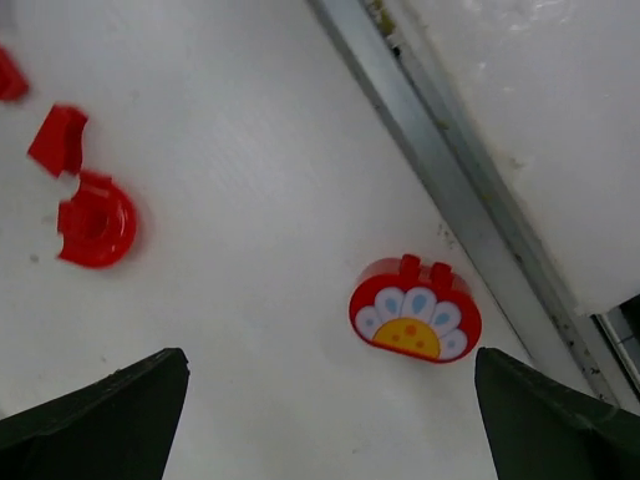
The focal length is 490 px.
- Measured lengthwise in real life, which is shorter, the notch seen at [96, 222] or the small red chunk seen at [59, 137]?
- The small red chunk
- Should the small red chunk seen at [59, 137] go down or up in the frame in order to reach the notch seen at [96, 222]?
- Down
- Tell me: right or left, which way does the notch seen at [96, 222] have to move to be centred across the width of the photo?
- Right
